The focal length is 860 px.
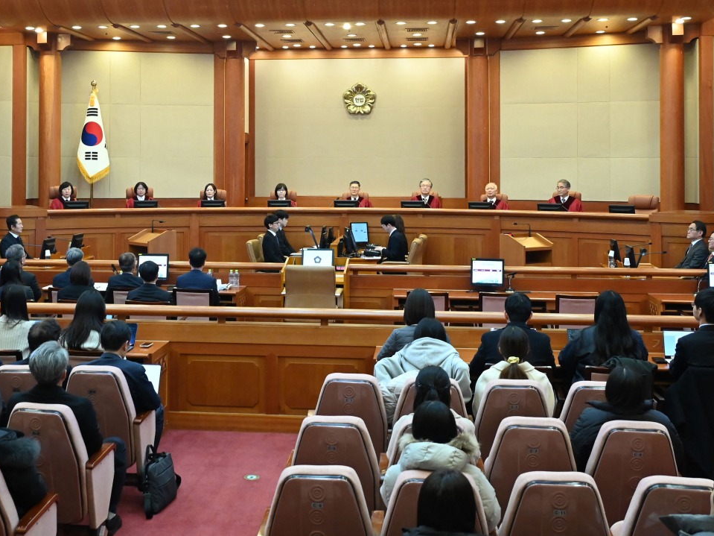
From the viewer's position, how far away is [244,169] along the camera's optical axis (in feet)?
47.9

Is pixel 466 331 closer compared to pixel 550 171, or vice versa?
pixel 466 331

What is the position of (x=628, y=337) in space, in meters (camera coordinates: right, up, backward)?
(1.48, -0.38, -4.71)

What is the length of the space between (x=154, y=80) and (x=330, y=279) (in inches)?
310

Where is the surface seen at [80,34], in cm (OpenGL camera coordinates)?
(-442, 372, -1379)

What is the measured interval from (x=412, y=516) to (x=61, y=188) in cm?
1129

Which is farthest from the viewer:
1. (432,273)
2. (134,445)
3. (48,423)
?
(432,273)

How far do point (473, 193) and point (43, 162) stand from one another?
6.87 metres

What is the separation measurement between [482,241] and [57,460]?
28.4ft

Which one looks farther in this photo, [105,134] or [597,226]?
[105,134]

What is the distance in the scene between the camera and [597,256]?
36.8 ft

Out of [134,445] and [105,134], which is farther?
[105,134]

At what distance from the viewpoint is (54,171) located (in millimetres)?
13678

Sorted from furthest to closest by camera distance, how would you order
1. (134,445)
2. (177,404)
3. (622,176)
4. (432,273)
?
(622,176)
(432,273)
(177,404)
(134,445)

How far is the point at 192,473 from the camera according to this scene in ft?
16.3

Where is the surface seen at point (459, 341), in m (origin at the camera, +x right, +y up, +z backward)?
(0.69, -0.49, -5.84)

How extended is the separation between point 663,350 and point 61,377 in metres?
3.77

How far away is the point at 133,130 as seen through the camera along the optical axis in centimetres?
1464

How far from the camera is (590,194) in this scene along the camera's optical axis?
45.5 ft

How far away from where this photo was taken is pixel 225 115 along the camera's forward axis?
1454 centimetres

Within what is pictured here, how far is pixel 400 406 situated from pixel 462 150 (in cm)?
1177

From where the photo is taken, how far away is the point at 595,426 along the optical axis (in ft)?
11.6

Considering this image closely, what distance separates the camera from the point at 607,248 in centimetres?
1116
